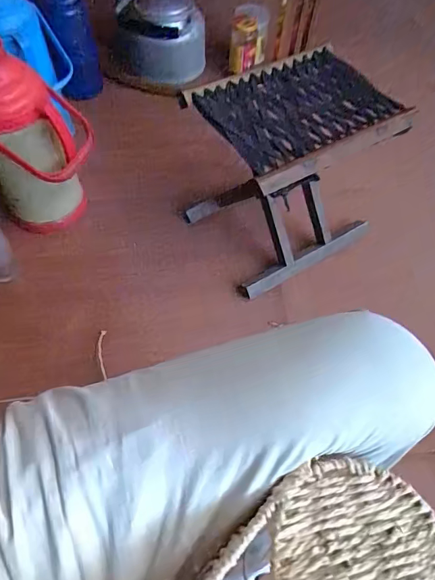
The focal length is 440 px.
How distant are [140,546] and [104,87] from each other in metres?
1.215

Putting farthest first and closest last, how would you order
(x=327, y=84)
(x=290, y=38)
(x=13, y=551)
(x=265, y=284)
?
(x=290, y=38), (x=265, y=284), (x=327, y=84), (x=13, y=551)

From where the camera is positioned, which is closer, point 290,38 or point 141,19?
point 141,19

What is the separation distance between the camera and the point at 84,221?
943mm

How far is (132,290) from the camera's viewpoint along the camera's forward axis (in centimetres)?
92.6

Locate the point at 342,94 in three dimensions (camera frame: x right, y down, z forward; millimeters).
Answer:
(206, -322, 724)

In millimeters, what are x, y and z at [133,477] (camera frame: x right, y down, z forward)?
(-56, 124, 291)

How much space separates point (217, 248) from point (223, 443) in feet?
2.231

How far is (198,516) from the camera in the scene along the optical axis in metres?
0.288

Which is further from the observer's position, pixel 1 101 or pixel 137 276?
pixel 137 276

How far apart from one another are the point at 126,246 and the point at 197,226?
0.160m

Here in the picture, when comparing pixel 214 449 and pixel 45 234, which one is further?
pixel 45 234

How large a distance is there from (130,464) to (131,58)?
3.700ft

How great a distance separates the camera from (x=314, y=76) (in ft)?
2.500

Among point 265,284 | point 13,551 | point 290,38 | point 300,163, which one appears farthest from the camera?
point 290,38

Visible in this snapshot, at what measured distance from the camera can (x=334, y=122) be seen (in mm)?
696

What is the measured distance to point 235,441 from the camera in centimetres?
28.6

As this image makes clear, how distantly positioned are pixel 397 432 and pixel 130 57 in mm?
1150

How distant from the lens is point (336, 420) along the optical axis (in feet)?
0.930

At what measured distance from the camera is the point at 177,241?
95.9 centimetres

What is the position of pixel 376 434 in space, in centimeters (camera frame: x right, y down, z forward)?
(10.6, 9.6, 29.3)

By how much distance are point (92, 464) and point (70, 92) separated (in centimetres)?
117.6

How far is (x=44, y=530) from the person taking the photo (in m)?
0.287
